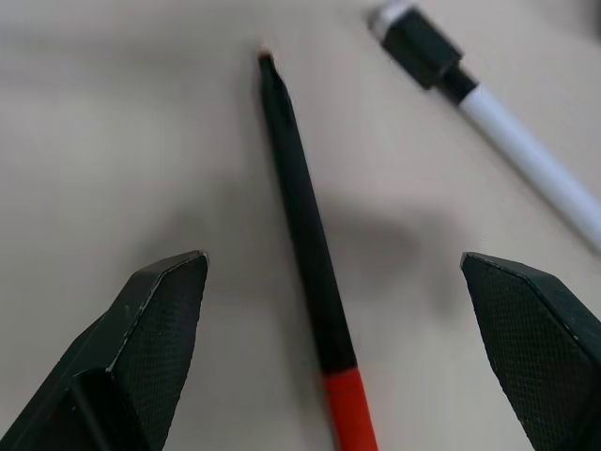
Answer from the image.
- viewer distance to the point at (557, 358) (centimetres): 6
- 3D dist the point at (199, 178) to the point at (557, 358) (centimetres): 10
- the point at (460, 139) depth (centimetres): 13
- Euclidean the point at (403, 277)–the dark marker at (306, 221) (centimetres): 3
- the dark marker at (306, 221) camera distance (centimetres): 11
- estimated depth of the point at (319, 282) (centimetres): 11
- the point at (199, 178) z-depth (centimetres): 11
